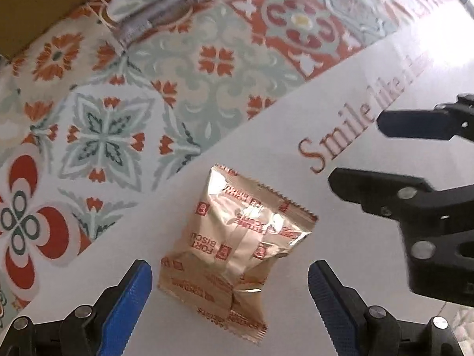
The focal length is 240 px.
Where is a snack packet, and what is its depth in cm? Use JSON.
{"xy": [236, 242], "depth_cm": 11.3}
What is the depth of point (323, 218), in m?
0.152
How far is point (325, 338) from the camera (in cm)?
14.8
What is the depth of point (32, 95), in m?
0.132
